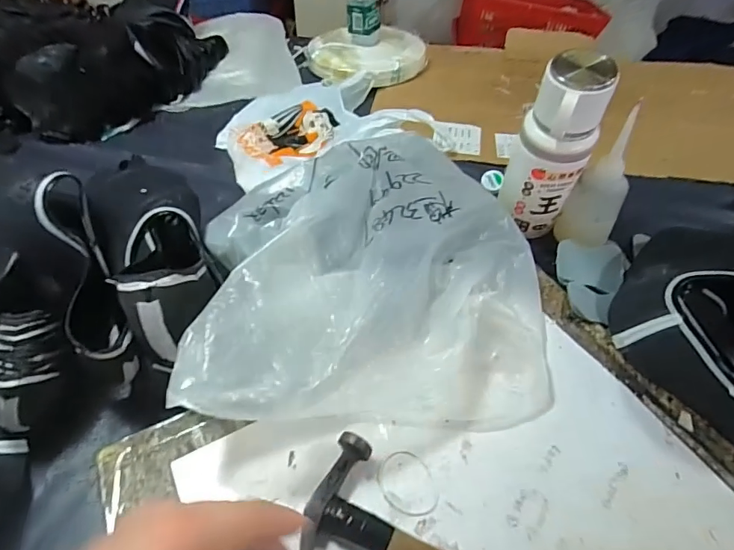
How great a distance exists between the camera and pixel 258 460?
37.5 centimetres

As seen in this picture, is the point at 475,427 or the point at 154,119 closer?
the point at 475,427

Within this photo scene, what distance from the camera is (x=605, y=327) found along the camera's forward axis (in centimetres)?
47.7

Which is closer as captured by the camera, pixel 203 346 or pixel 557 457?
pixel 203 346

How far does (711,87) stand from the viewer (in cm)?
86.7

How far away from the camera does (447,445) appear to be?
390 mm

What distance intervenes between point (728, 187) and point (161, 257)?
76.9 cm

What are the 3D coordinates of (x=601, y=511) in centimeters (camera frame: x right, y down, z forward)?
(18.5, 18.7, 35.7)

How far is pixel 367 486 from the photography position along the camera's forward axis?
1.201ft

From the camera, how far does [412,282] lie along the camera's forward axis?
1.459 feet

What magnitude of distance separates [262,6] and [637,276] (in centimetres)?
224.1

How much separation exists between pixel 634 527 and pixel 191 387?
1.152 ft

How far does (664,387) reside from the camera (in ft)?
1.427

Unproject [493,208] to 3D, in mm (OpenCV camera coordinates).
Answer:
(145, -77, 518)

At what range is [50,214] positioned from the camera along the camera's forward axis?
410 mm

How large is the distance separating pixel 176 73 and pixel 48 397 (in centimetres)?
63.7

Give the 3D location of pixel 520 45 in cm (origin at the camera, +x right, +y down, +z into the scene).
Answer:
(33.1, -49.6, 97.3)

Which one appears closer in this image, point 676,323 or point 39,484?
point 39,484

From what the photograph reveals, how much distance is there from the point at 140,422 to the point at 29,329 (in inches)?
4.80

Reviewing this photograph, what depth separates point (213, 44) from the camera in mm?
896

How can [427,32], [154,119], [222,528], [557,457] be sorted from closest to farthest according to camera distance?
[222,528]
[557,457]
[154,119]
[427,32]

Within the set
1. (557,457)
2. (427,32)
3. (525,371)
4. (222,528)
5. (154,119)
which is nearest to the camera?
(222,528)

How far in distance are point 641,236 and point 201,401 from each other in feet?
1.769
